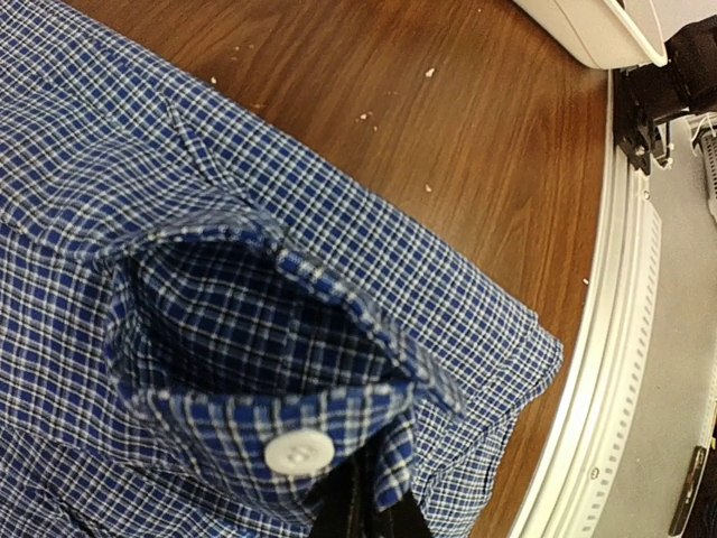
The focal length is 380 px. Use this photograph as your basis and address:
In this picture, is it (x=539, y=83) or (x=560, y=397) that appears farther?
(x=539, y=83)

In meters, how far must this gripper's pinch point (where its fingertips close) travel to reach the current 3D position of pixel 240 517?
0.068

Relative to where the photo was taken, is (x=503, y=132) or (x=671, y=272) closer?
(x=503, y=132)

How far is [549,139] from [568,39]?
0.121 m

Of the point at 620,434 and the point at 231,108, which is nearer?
the point at 231,108

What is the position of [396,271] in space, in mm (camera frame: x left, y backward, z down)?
(-12, -159, -4)

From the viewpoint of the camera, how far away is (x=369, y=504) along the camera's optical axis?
0.071 meters

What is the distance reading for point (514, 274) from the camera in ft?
0.702

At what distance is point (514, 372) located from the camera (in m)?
0.180

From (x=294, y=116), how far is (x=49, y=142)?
10.6 centimetres

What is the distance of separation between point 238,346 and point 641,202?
15.36 inches

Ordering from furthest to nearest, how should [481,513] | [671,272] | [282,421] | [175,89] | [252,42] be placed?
[671,272] → [481,513] → [252,42] → [175,89] → [282,421]

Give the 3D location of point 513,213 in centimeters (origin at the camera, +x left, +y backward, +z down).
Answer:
(-9.0, -21.8, -4.1)

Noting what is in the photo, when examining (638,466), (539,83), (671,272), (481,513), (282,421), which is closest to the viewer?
(282,421)

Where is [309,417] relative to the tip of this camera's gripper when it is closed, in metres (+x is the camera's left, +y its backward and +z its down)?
(0.012, 0.025, -0.027)

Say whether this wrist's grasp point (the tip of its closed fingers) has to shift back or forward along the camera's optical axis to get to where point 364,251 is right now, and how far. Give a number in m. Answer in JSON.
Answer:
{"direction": "forward", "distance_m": 0.061}

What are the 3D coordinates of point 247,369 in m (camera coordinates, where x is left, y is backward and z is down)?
(0.034, -0.100, 0.025)

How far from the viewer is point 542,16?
24.7 cm

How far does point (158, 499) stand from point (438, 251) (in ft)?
0.512

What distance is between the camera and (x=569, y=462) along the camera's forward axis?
9.12 inches

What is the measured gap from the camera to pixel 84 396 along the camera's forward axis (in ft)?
0.315

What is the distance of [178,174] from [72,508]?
0.445ft

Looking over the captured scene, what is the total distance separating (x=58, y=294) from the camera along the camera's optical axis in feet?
0.300

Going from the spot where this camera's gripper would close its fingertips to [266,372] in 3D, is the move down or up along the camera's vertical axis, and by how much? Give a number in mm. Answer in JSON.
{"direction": "up", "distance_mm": 28}

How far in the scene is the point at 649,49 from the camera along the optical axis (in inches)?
8.53

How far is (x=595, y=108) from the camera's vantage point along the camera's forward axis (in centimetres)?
29.0

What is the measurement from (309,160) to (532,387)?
0.156 metres
